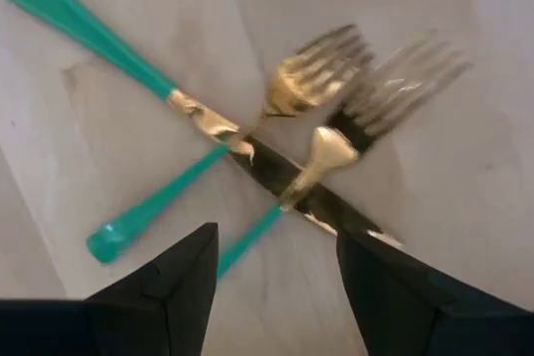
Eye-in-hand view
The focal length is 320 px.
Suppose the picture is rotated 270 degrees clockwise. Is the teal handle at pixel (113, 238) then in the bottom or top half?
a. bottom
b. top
a
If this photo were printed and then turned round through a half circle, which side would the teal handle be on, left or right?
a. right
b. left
a
